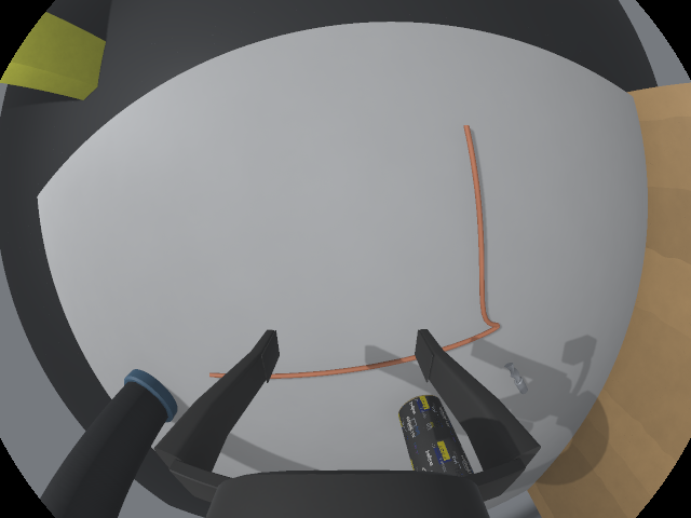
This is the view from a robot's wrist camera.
**Checking: how far is the can located at <432, 437> from my camera right now? Reply in plain English.**
The estimated depth of the can located at <432, 437> from the camera is 17.5 cm.

**Quick one: depth of the spot at <401, 139>? Reply in plain English.**
From where the picture was taken, the spot at <401, 139> is about 17.1 cm away.

**Tell me which of the spot at <138, 96> and the spot at <200, 135> is more distant from the lens. Reply in plain English.**
In this photo, of the spot at <138, 96> and the spot at <200, 135>, the more distant one is the spot at <138, 96>.

**the spot at <341, 296> further than 10 cm from cam**
yep

**Along the viewing direction, how far away is the spot at <195, 378>? Reply in plain English.**
Judging by eye, the spot at <195, 378> is 22.3 cm from the camera.

**I want to know how far the spot at <226, 345> is from the camera. Reply in plain English.**
Measured from the camera, the spot at <226, 345> is 21.1 cm away.

**Estimate the camera's range to the spot at <383, 411>. Reply in plain English.**
Measured from the camera, the spot at <383, 411> is 24.1 cm away.

